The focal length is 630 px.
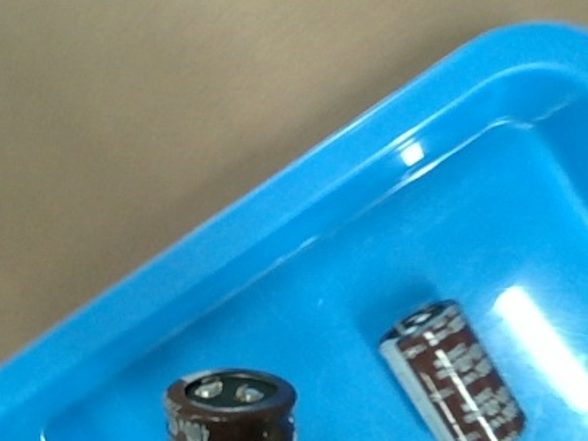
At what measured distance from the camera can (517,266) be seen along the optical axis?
0.218m

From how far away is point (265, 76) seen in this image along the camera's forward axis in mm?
226

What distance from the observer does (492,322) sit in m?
0.218

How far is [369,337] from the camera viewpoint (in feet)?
0.726

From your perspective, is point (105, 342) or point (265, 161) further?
point (265, 161)

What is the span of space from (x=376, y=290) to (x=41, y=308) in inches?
4.99

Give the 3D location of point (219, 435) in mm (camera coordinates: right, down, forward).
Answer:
(-15, 45, 127)

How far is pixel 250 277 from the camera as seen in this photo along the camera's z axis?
222 mm

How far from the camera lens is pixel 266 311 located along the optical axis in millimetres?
224

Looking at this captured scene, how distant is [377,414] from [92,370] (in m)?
0.103

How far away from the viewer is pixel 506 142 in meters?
0.218

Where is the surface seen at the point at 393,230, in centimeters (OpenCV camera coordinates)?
(3.5, 0.4, 22.0)

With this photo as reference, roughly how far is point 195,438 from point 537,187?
14.8cm

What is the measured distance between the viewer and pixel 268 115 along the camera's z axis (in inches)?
8.91

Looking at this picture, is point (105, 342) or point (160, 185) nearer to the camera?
point (105, 342)

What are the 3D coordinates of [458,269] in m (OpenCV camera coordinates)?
(0.057, 0.017, 0.219)

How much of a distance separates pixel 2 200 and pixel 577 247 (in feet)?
0.687

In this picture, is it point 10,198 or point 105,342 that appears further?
point 10,198

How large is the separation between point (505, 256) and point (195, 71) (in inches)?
5.01

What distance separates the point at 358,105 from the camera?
0.224m

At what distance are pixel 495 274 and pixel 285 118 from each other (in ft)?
0.300
